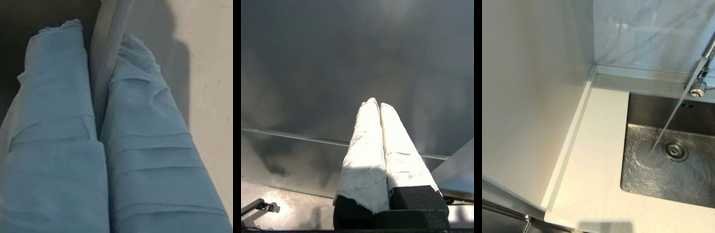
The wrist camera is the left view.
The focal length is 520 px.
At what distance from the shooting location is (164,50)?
0.144 metres

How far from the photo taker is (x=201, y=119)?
0.524 ft

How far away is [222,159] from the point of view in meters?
0.169

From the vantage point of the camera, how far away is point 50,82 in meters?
0.102

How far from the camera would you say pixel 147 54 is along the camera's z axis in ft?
0.382

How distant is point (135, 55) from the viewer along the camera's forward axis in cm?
11.4

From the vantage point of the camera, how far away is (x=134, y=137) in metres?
0.096

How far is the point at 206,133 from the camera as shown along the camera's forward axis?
0.163 meters

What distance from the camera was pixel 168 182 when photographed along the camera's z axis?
0.089 m
